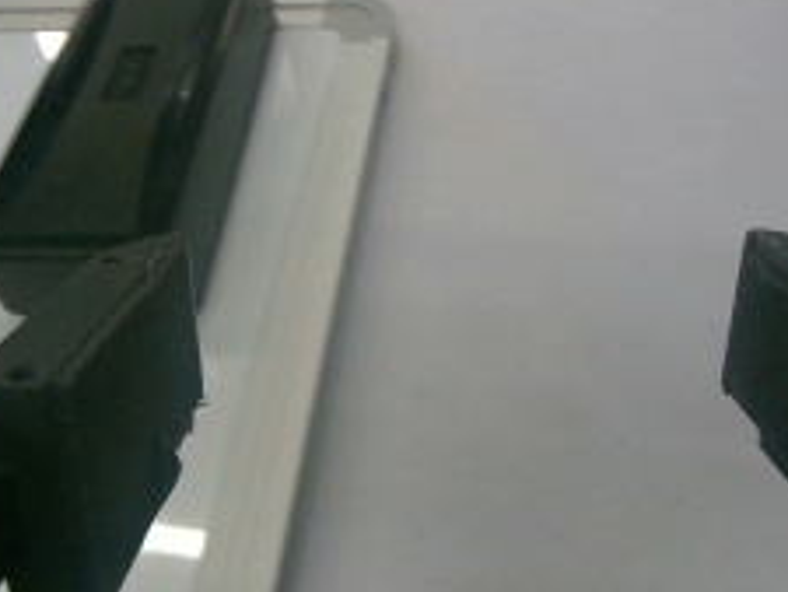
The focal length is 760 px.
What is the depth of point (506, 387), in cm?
17.8
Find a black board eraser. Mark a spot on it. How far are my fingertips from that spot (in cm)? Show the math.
Where the fingertips would meet: pixel (468, 345), depth ≈ 11.2 cm
Black board eraser: pixel (117, 166), depth ≈ 18.4 cm
Forward = object depth - fingertip depth = 18.4 - 11.2 = 7.2 cm
Right of the fingertips ≈ -7.9 cm
Down from the fingertips ≈ -3.8 cm
Distance = √(forward² + right² + down²) = √(7.2² + (-7.9)² + (-3.8)²) = 11.3 cm
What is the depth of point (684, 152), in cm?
21.7
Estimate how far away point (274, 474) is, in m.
0.162
